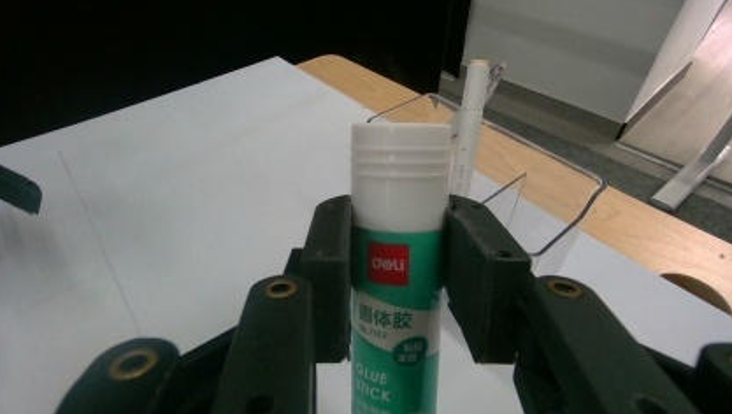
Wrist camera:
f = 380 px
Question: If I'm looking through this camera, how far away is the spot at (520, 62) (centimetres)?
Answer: roughly 160.8 centimetres

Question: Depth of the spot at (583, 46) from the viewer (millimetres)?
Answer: roughly 1399 millimetres

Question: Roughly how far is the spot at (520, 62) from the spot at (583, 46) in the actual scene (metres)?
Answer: roughly 0.257 metres

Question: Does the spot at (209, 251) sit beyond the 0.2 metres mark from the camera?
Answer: yes

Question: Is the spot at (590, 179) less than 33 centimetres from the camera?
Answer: yes

